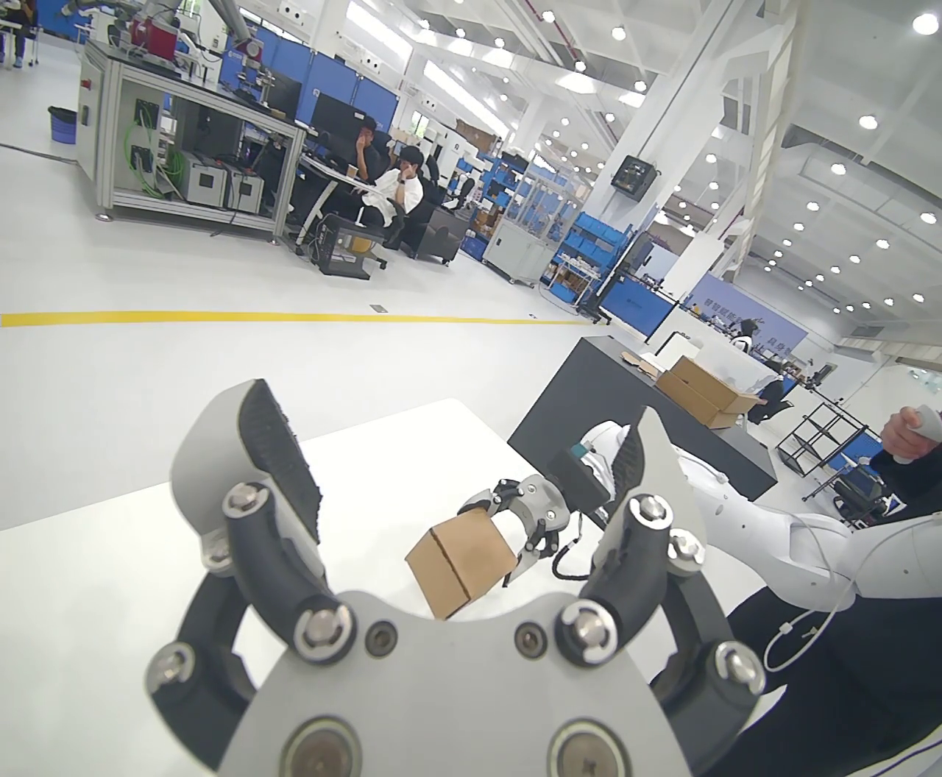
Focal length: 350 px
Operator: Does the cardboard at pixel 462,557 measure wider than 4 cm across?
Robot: Yes
